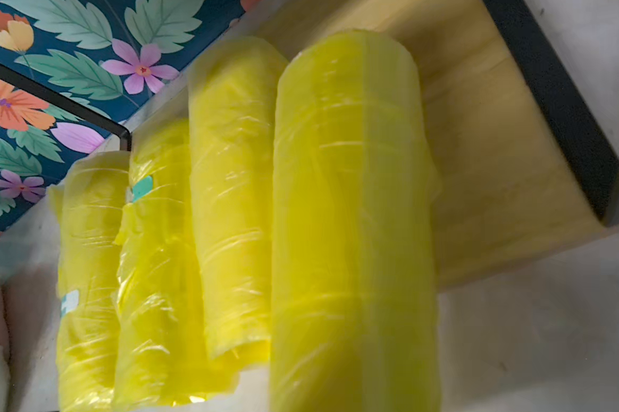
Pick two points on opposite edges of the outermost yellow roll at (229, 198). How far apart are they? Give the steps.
Physical span ~ 13.6 cm
Opposite edges: (220, 356), (239, 38)
Apparent span = sqrt((239 - 220)**2 + (356 - 38)**2) = 319 px
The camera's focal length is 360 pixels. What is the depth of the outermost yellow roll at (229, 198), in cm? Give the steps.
Distance from the camera = focal length * physical span / apparent span = 360 * 13.6 / 319 = 15.3 cm
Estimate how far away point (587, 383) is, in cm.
11.5
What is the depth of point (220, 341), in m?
0.124
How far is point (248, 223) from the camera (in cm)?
13.4
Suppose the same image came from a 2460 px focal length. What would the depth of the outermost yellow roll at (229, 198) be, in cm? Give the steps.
Distance from the camera = focal length * physical span / apparent span = 2460 * 13.6 / 319 = 104.9 cm
